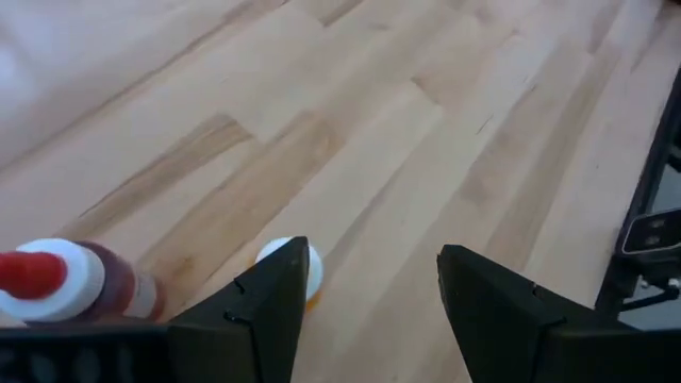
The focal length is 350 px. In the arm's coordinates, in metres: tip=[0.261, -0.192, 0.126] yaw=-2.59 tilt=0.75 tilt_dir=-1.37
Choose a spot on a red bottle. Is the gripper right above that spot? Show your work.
Red bottle: at (64, 282)
Where the gripper would land: (299, 287)
Offset right in the picture ≈ -0.095 m
Offset up in the picture ≈ -0.008 m
Picture right, in the arm's axes = (cos(yaw), sin(yaw)) = (cos(-2.59), sin(-2.59)) = (-0.852, -0.524)
Picture up, in the arm's axes = (-sin(yaw), cos(yaw)) = (0.524, -0.852)
Move = offset right * picture right + offset up * picture up = -0.095 * (-0.852, -0.524) + (-0.008) * (0.524, -0.852) = (0.077, 0.057) m
Target = tip + move = (0.261, -0.192) + (0.077, 0.057) = (0.338, -0.135) m
Distance to move = sqrt(0.077^2 + 0.057^2) = 0.096 m
Lined up (within 0.02 m)? 0.096 >= 0.02, so no
